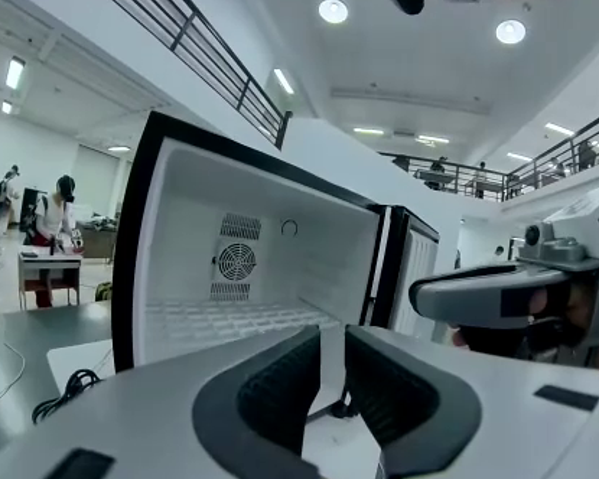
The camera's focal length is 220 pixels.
What's the depth of the surface at (360, 179) in this frame? Use m. Round it. Reply in plain English.
The surface at (360, 179) has a depth from the camera of 4.0 metres.
What's the depth of the surface at (368, 100) in this frame? Use m. Round it. Reply in plain English.
The surface at (368, 100) has a depth from the camera of 4.7 metres.
What's the depth of the surface at (500, 114) in this frame? Use m. Round it. Reply in plain English.
The surface at (500, 114) has a depth from the camera of 3.3 metres.
What's the depth of the surface at (269, 182) in this frame? Use m. Round it. Reply in plain English.
The surface at (269, 182) has a depth from the camera of 0.3 metres.
What's the depth of the surface at (465, 152) in this frame? Use m. Round it. Reply in plain English.
The surface at (465, 152) has a depth from the camera of 4.8 metres.
What's the depth of the surface at (172, 137) in this frame? Use m. Round it. Reply in plain English.
The surface at (172, 137) has a depth from the camera of 0.2 metres.
What depth does the camera see the surface at (321, 286) at? Use m. Round it. Reply in plain English.
Looking through the camera, the surface at (321, 286) is about 0.5 metres away.
